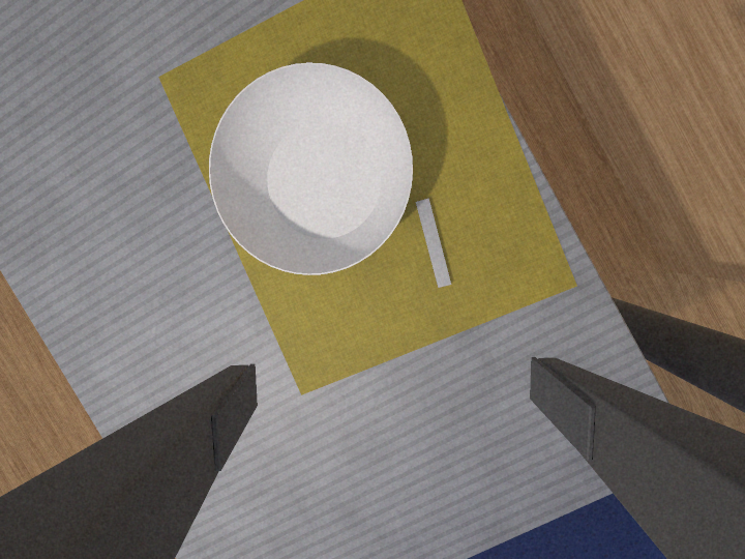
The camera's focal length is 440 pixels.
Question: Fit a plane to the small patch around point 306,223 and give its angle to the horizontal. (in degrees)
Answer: 0

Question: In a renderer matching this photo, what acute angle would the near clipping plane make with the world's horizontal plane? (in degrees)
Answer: 8

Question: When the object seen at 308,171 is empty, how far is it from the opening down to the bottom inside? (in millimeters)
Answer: 74

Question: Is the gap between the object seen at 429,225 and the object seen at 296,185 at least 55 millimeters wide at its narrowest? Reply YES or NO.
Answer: NO

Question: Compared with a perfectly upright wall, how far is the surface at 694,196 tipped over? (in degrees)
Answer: 0

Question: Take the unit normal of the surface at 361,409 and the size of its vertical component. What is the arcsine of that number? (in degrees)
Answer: 90

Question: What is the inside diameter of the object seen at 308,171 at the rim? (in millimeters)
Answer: 213

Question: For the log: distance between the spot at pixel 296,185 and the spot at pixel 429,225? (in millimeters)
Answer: 169

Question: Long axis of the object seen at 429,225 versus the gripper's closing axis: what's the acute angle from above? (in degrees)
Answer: 76

